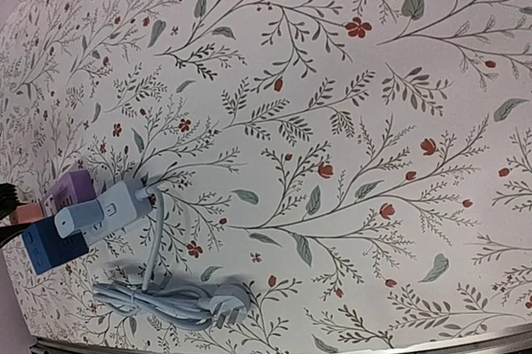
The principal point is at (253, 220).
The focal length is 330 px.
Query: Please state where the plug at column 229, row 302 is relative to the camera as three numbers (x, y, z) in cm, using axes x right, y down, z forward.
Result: (-2.2, 7.5, 28.9)
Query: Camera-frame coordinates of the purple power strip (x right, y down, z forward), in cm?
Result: (-22.2, -3.8, 36.3)
